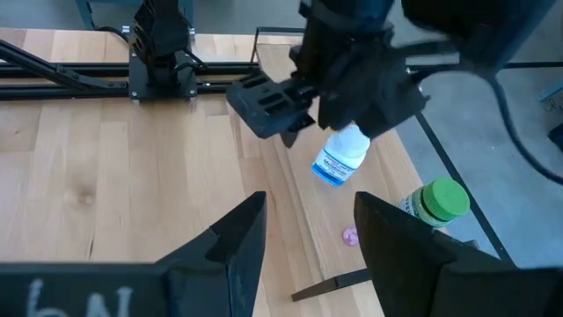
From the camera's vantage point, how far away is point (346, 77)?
218 millimetres

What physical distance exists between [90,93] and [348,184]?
1.645 ft

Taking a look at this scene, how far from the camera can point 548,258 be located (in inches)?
59.18

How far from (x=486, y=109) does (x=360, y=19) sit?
94.08 inches

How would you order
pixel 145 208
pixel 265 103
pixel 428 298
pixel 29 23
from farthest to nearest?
pixel 29 23
pixel 145 208
pixel 265 103
pixel 428 298

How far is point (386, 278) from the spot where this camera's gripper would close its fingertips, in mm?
39

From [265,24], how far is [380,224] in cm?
216.1

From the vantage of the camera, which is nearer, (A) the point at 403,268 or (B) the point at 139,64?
(A) the point at 403,268

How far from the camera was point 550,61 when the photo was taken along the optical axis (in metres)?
2.606

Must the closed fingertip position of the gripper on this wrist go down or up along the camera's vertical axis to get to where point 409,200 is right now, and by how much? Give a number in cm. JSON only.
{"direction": "down", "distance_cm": 3.3}

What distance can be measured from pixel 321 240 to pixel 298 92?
0.193 m

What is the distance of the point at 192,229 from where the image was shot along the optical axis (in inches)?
18.07

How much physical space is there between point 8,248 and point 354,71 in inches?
20.03

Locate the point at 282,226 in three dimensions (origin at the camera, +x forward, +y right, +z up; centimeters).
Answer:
(49.5, 0.2, -12.3)

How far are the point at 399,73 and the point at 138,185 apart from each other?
438 mm

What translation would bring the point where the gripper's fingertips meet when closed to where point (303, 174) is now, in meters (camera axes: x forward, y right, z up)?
(0.276, 0.020, -0.007)

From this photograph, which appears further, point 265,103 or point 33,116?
point 33,116

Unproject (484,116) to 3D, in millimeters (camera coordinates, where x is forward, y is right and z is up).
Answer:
(2017, 1459, 284)

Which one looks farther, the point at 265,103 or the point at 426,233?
the point at 265,103

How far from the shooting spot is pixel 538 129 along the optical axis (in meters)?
2.066

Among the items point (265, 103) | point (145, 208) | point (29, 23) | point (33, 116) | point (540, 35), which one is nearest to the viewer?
point (265, 103)

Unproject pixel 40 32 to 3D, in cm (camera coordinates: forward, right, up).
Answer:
(59.4, -51.0, 26.3)

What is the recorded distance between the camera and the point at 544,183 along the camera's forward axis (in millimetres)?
1805

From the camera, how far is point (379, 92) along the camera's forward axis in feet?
0.682

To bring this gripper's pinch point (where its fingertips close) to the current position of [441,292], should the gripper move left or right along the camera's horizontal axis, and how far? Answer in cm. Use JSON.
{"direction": "right", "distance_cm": 2.1}

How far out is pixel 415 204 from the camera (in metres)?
0.318

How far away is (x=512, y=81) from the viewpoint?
91.63 inches
